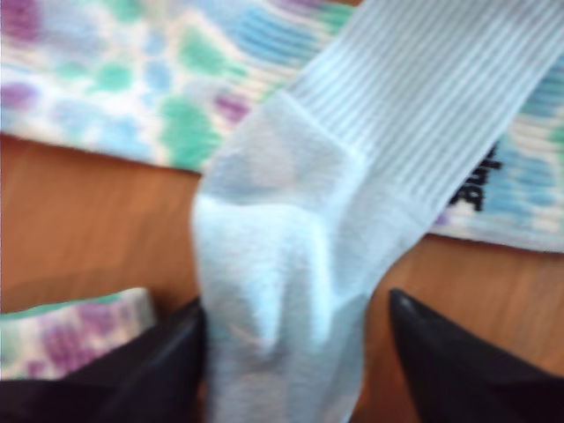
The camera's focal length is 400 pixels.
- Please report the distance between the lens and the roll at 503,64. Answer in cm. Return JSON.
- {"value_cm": null}
- Out of the plain light blue sock at 300,263 and the point at 374,294, which is closer in? Return JSON.
- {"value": "plain light blue sock at 300,263"}
